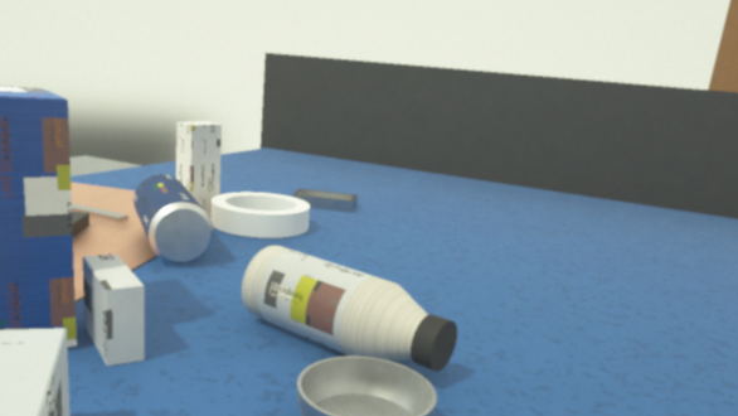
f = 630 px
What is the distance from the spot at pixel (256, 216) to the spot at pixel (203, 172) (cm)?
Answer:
9.5 cm
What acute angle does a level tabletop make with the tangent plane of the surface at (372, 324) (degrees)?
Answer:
73 degrees
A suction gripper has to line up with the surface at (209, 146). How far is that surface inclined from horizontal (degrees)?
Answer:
90 degrees
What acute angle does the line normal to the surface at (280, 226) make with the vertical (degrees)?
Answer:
90 degrees
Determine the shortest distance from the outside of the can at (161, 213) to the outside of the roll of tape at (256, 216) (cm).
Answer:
2.5 cm
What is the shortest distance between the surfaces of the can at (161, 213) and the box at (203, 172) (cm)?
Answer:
2.6 cm
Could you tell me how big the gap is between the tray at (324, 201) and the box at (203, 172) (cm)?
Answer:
11.3 cm
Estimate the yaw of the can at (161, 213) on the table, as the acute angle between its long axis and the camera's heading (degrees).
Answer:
26 degrees
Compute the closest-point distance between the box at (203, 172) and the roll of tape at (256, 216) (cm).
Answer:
0.8 cm
